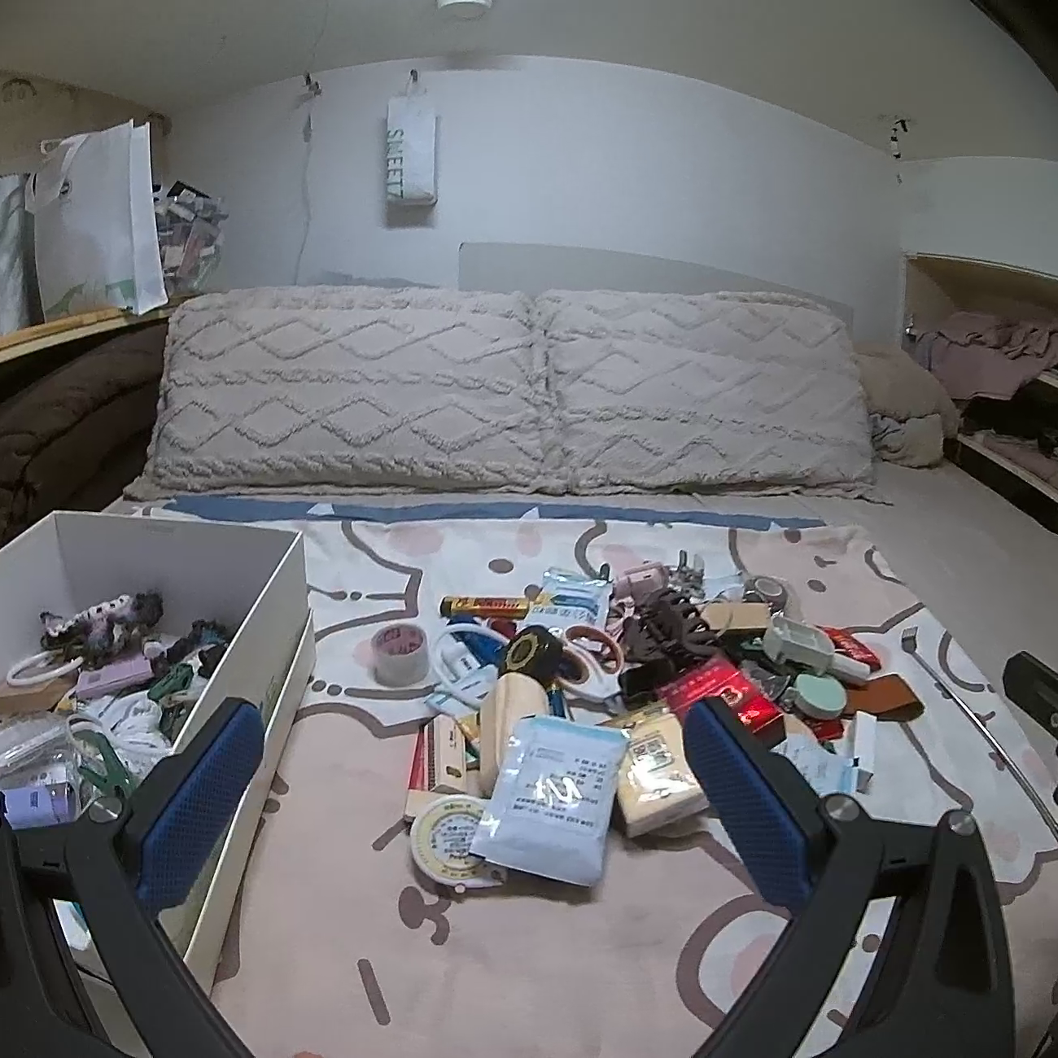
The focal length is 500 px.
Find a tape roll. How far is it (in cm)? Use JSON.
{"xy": [400, 653], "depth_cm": 37.6}
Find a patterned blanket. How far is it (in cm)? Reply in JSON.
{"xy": [557, 961], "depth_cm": 18.6}
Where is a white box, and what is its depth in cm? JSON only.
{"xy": [264, 644], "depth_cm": 27.5}
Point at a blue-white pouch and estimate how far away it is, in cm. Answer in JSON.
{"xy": [550, 798], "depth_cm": 24.0}
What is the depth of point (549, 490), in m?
0.725
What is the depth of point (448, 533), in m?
0.538
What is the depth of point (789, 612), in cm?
43.1
